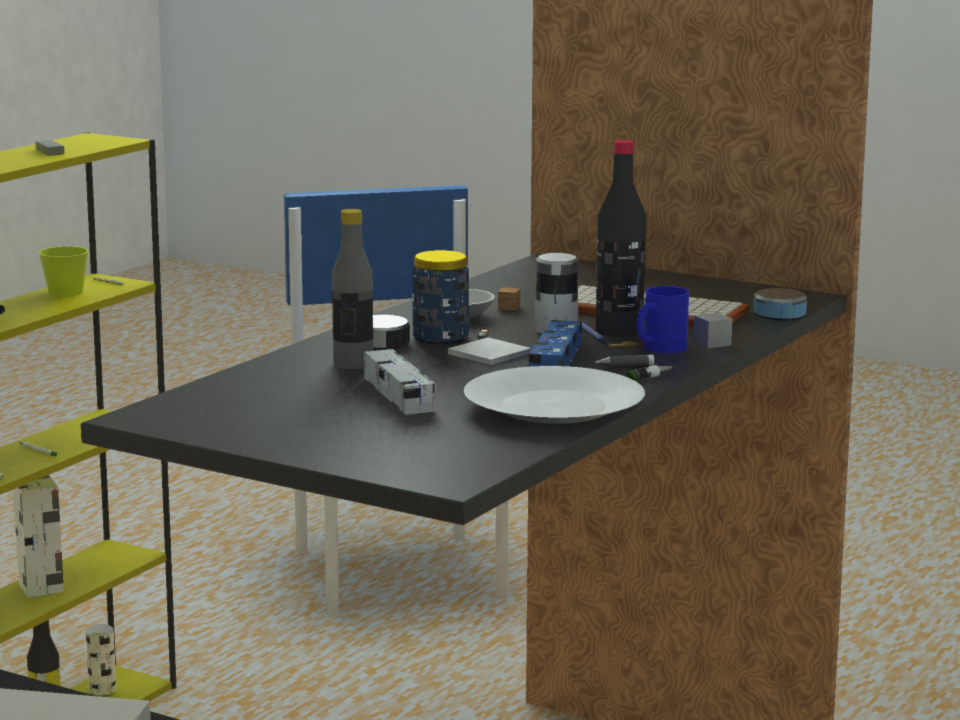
Query: the camera and the bottle near [352, 296] more than 4m apart?
Result: No
Query: How far do you reckon the bottle near [352, 296] is from the can near [390, 332]? [m]
Result: 0.14m
Query: What's the depth to point [606, 458]? [m]
Result: 3.81m
Query: Where along the depth axis is point [422, 384], counting from the camera? [m]
Result: 2.81m
Query: In terms of distance to the camera, which is greater: point [498, 128] or the can near [390, 332]?
Result: Point [498, 128]
